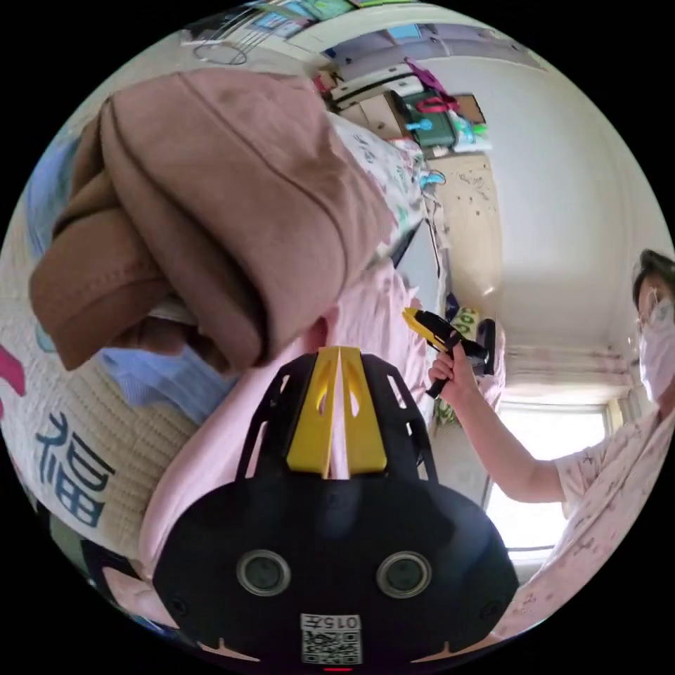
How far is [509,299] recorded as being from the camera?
1449mm

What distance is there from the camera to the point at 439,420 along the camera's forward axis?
1.45m

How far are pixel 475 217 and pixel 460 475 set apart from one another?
1928 millimetres

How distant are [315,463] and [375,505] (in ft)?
0.08

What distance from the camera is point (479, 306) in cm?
160.5

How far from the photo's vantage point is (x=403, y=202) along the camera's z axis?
598 millimetres

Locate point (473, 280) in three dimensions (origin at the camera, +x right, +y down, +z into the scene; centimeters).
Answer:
(118.0, -57.4, 147.9)

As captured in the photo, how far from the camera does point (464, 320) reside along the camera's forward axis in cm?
138.8

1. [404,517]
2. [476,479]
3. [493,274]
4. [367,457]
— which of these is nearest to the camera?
[404,517]

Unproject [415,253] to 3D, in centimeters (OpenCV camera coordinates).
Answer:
(26.2, -32.0, 62.4)

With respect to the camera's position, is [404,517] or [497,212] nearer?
[404,517]

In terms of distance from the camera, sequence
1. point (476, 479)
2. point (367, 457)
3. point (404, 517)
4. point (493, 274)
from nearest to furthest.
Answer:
point (404, 517) → point (367, 457) → point (476, 479) → point (493, 274)

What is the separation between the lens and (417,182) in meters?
0.82

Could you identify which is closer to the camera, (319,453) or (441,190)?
(319,453)

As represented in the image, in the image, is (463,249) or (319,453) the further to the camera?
(463,249)

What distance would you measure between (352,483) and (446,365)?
0.34 meters

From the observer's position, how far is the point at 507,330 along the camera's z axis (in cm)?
161.8

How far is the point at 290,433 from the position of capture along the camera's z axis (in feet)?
0.23

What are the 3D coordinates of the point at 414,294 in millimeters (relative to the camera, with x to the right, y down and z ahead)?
(226, -153, 577)

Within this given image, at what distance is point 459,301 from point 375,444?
1.98m

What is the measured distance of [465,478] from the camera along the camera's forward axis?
1.04 metres
